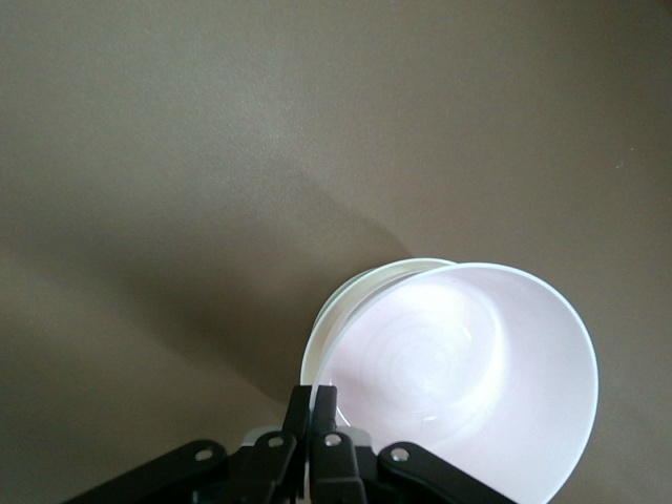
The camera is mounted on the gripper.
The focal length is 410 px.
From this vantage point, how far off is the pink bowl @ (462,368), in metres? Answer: 0.214m
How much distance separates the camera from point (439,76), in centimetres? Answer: 22.9cm
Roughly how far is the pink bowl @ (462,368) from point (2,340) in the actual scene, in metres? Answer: 0.235m
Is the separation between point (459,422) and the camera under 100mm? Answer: nope
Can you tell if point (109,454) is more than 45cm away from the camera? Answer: nope
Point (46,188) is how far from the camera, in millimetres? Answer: 197mm
